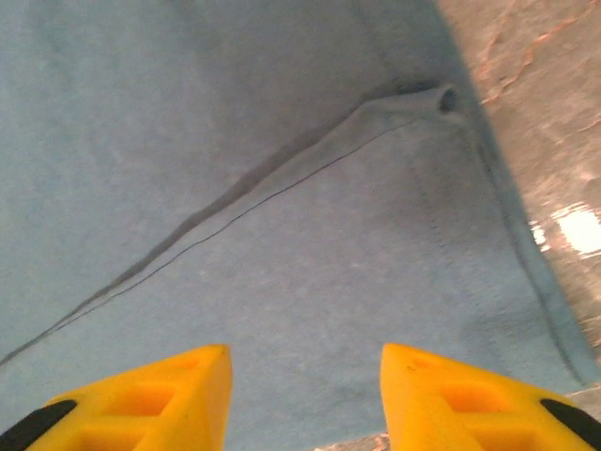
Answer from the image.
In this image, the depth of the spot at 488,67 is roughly 10.4 centimetres.
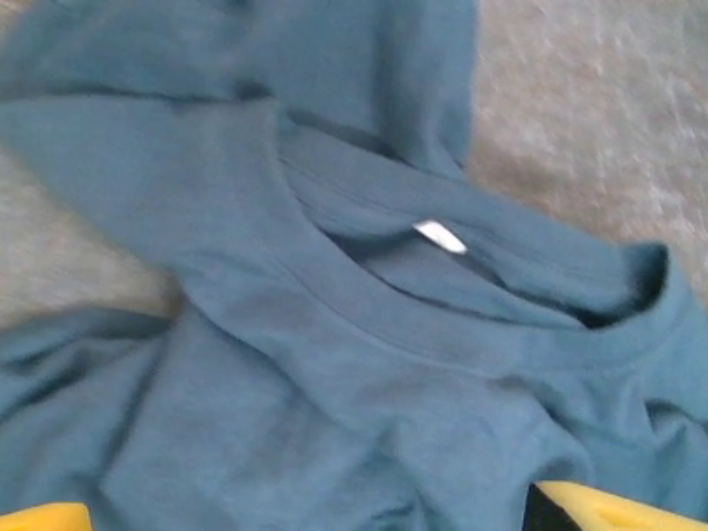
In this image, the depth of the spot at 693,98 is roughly 37.0 centimetres.
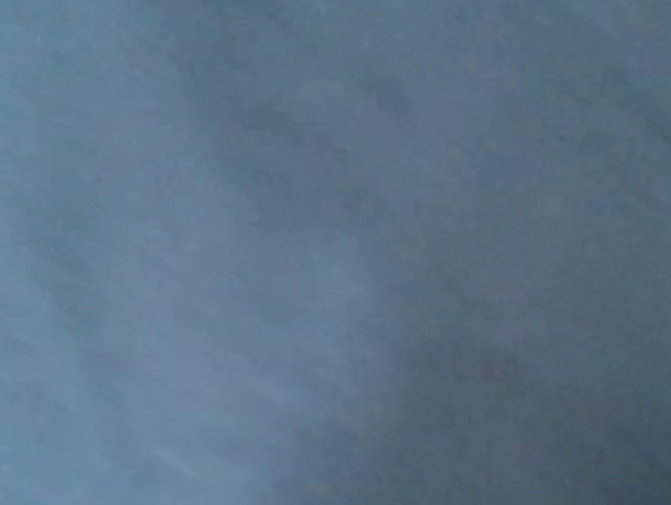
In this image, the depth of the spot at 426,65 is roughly 16.9 centimetres.
